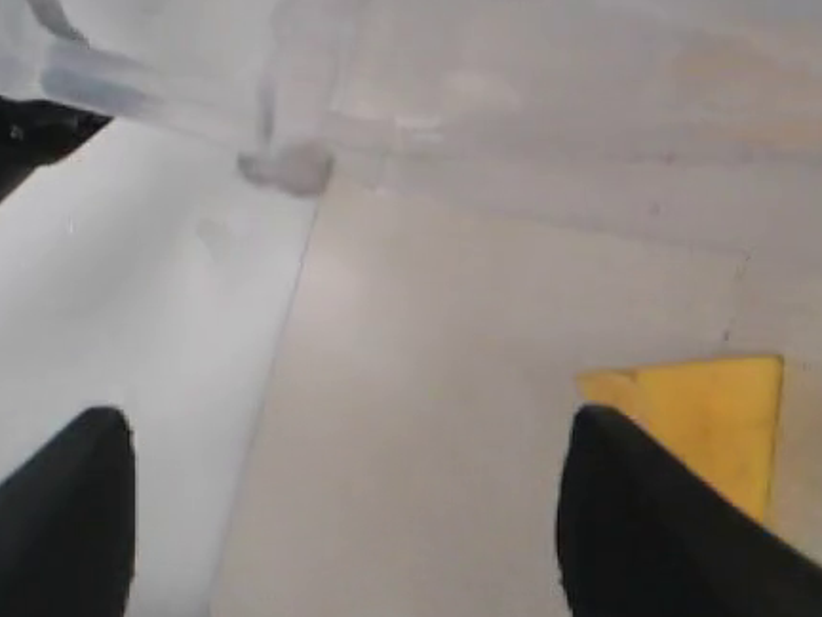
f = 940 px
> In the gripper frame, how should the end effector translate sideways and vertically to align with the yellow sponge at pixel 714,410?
Right by 10.5 centimeters, then down by 6.9 centimeters.
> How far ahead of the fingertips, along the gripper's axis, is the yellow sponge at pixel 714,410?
~12.6 centimeters.
